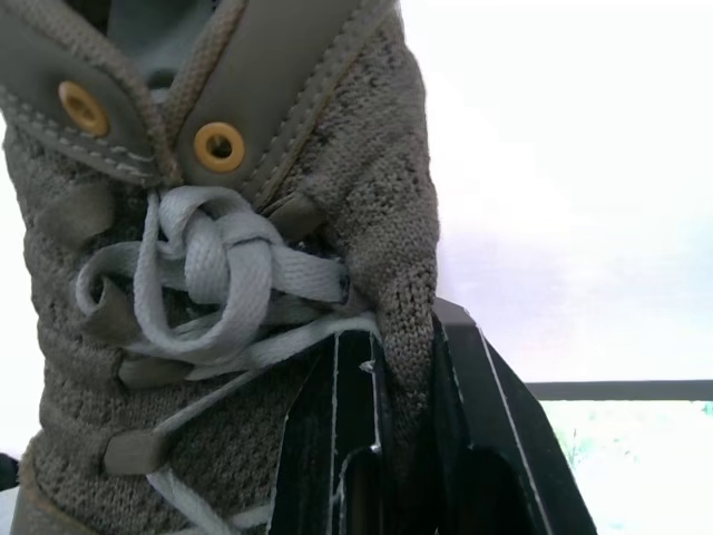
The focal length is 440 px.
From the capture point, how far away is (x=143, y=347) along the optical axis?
0.08m

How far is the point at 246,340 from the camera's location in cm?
7.7

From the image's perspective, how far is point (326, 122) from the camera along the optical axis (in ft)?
0.26

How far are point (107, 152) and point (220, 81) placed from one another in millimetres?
21

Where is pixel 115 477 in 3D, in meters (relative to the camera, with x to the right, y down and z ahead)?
(-0.049, 0.043, 0.090)

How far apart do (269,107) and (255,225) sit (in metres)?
0.02

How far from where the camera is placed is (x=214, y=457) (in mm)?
89

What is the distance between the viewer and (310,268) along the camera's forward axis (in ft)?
0.26

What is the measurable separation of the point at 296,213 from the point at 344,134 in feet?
0.05

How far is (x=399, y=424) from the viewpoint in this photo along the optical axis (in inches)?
2.95

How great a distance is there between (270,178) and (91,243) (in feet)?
0.11

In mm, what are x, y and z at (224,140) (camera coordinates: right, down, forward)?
(-23, -22, 75)

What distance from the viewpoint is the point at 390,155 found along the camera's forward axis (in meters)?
0.08

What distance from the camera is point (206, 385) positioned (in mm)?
86

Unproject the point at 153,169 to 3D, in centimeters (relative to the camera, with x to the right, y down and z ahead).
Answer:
(-3.3, -1.6, 7.1)

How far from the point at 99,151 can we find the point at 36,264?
2.7cm

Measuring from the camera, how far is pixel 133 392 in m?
0.09

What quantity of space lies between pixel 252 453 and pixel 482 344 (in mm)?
51
